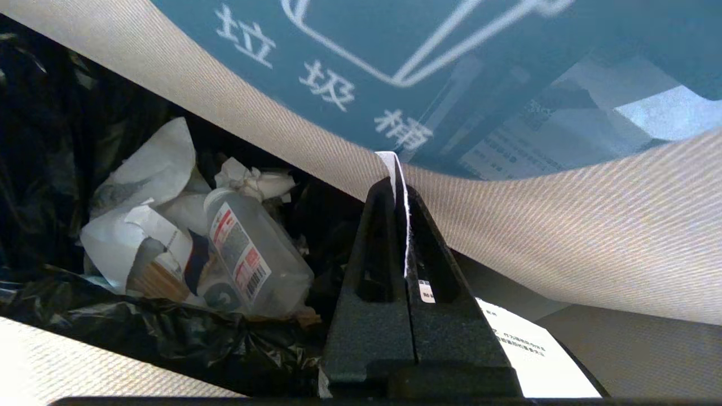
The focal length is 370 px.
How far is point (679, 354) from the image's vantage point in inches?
7.09

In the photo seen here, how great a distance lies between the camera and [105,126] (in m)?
0.270

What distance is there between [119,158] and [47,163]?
0.165 feet

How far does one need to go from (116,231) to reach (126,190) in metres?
0.035

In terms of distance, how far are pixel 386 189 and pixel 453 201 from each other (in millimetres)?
38

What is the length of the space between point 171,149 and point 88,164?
5.8cm

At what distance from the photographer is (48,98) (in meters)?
0.229

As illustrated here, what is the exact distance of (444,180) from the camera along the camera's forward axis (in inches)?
5.51

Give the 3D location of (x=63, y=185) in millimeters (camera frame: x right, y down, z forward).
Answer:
(-210, -16, 261)

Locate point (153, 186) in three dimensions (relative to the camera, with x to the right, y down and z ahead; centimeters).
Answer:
(-17.1, -1.7, 30.6)

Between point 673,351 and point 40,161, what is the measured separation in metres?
0.385

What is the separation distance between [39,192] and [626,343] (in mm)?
375

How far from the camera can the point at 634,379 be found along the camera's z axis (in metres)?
0.193

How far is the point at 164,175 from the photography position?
12.11 inches

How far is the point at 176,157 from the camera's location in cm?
30.9

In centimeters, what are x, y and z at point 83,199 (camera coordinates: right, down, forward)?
(-21.2, -0.6, 28.2)

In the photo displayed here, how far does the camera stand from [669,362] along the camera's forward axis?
0.602 feet

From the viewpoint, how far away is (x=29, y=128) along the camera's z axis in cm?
22.8
